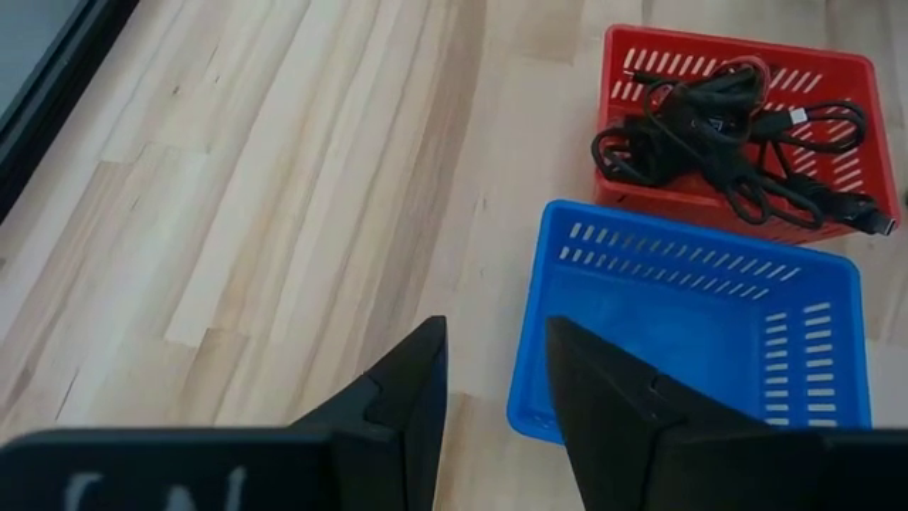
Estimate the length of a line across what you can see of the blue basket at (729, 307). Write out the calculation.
True size: about 15.1 cm
Edges: (525, 315), (866, 377)
Apparent size = sqrt((866 - 525)^2 + (377 - 315)^2) = 347 px
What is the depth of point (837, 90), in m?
0.268
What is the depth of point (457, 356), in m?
0.263
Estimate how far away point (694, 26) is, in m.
0.348
